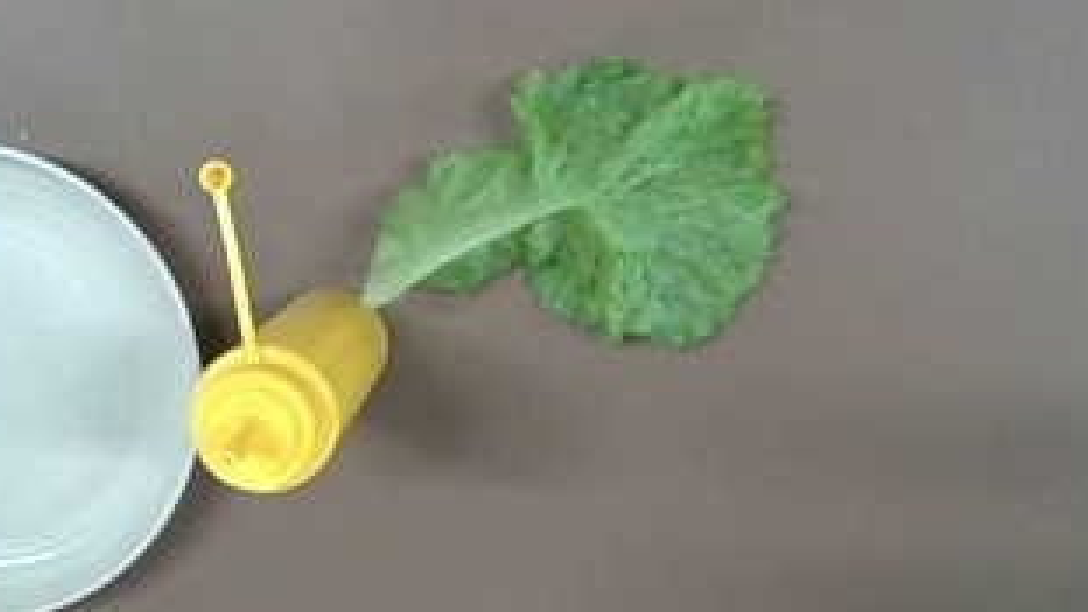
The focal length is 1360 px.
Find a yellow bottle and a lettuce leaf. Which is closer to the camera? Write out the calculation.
Yellow bottle: at (274, 400), depth: about 41.5 cm
Lettuce leaf: at (638, 201), depth: about 53.6 cm
Comparison: 41.5 < 53.6
Closer to the camera: yellow bottle
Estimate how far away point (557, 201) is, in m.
0.531
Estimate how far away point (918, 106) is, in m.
0.549
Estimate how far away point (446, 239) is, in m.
0.533
